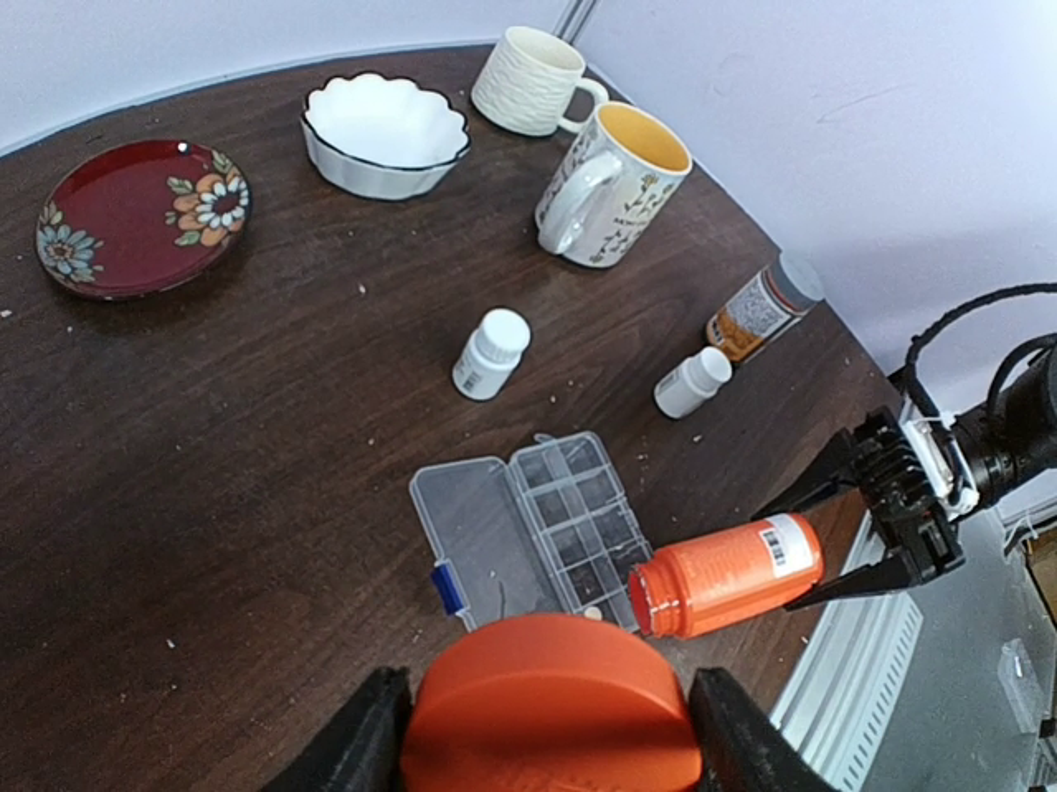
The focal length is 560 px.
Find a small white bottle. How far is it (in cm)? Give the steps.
Position in the image: (492, 355)
Edges: (466, 341), (516, 367)
Size in the image = √((516 - 466)² + (367 - 341)²) = 56 px
Real size ≈ 3.3 cm
Distance from the camera = focal length × real size / size in the image = 560 × 3.3 / 56 = 33.0 cm
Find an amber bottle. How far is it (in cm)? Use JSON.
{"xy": [762, 307], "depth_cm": 42.7}
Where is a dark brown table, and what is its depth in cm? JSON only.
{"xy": [248, 429], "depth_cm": 28.5}
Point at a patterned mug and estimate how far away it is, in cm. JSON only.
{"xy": [608, 185], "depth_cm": 38.1}
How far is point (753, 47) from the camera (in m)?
0.590
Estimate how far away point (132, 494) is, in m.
0.239
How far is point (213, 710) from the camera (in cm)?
21.1
